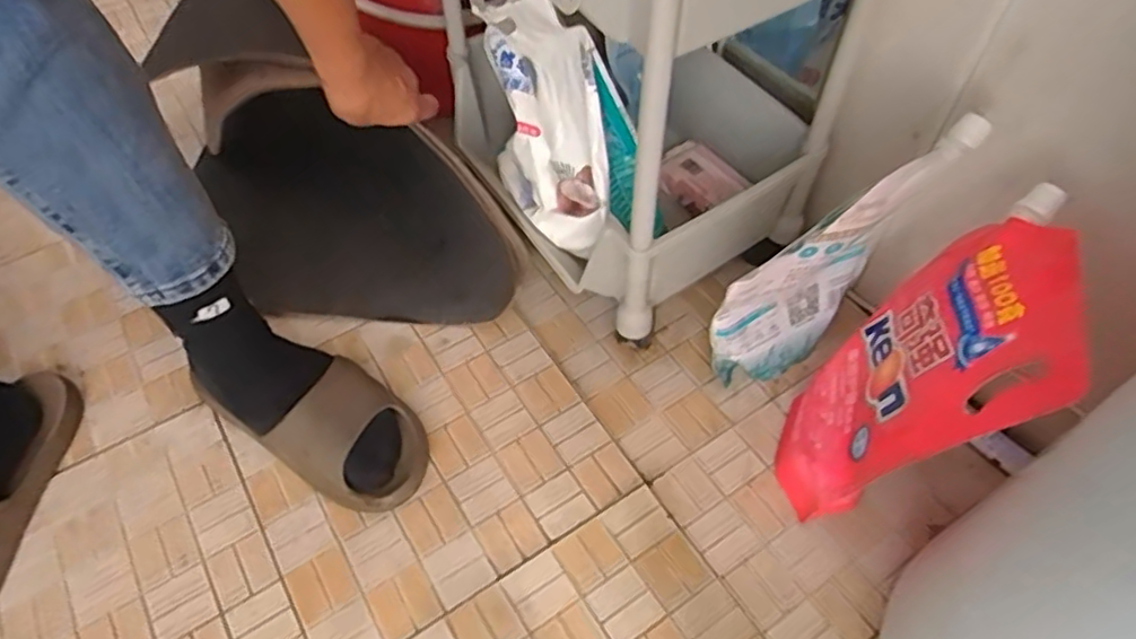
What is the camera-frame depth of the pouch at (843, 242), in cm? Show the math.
Edges: (709, 337), (988, 134)
Real span parallel to the image plane ≈ 27.0 cm
Apparent span = √((988 - 709)² + (337 - 134)²) = 345 px
Focal length ≈ 690 px
Depth = focal length · real span / apparent span = 690 · 27.0 / 345 = 54.0 cm
